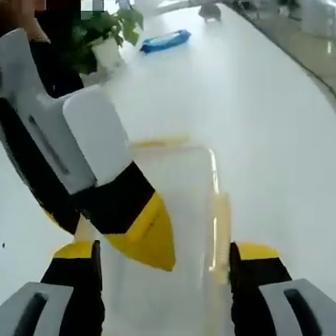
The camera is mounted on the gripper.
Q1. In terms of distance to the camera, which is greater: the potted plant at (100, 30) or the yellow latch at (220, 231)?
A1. potted plant

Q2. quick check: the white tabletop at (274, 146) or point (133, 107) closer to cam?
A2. white tabletop at (274, 146)

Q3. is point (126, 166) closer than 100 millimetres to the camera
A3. Yes.

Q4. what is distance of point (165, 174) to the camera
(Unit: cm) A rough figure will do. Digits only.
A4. 24

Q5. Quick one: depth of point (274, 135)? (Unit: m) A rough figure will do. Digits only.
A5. 0.23

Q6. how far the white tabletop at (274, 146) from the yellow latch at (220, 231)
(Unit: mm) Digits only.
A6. 128

